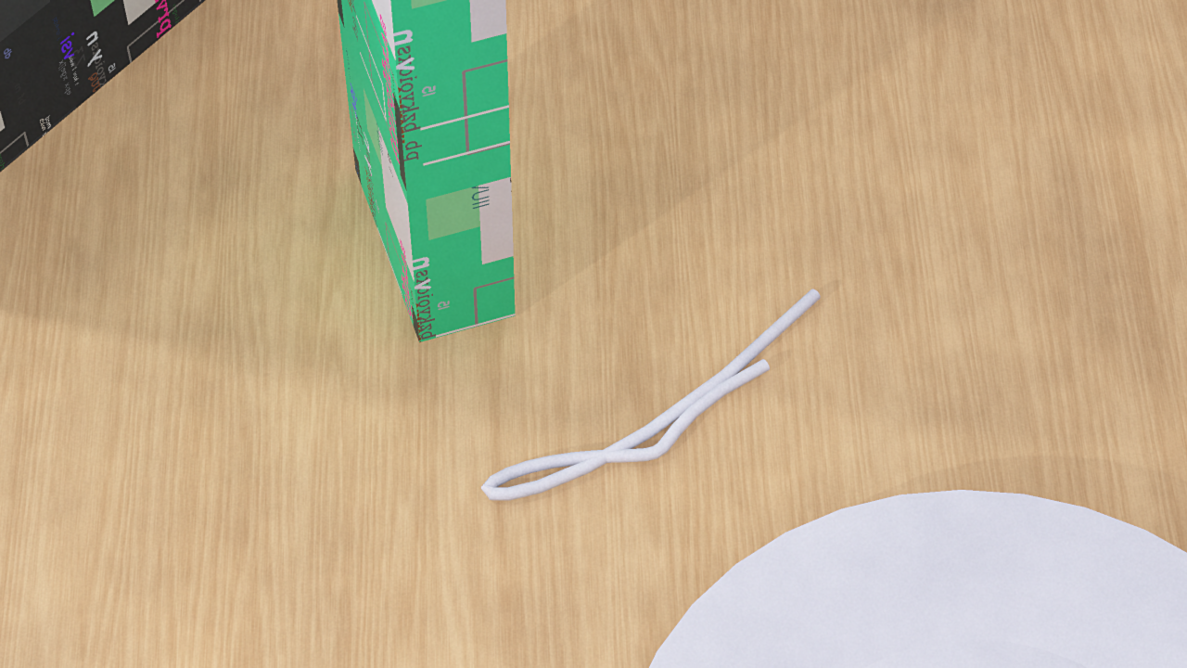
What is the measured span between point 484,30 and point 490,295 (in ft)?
0.470

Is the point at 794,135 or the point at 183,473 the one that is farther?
the point at 794,135

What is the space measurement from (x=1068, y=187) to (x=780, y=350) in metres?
0.135

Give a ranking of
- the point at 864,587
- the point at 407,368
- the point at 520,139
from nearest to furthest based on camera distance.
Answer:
1. the point at 864,587
2. the point at 407,368
3. the point at 520,139

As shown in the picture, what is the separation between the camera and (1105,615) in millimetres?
878

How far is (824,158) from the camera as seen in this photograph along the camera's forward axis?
100.0cm

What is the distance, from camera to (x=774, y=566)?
883 mm

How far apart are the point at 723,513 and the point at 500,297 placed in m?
0.114

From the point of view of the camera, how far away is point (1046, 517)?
35.22 inches

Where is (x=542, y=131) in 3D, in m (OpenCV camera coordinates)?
(-0.019, -0.078, 1.007)

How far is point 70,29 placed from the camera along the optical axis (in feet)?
3.213

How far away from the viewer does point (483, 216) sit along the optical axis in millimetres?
901

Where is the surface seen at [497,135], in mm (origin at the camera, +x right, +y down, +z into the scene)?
(-32, -66, 868)

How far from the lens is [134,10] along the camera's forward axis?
3.302 feet

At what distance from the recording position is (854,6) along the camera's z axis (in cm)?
104.4

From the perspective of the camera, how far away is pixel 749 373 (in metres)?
0.939

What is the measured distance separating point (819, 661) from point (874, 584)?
0.034 metres

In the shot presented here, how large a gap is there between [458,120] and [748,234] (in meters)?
0.165

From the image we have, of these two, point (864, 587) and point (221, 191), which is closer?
point (864, 587)

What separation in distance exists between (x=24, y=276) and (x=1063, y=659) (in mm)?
400

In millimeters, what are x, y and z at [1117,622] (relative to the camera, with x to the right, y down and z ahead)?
(176, 96, 876)

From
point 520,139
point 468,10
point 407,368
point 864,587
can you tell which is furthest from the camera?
point 520,139
